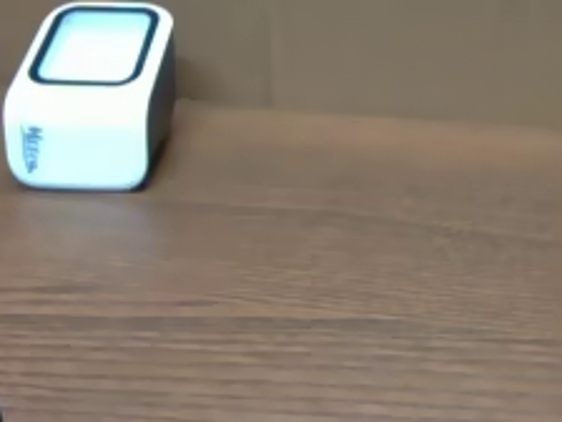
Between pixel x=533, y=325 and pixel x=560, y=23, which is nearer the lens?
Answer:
pixel x=533, y=325
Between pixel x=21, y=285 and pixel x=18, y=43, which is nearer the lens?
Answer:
pixel x=21, y=285
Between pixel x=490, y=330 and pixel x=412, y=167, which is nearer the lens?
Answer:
pixel x=490, y=330
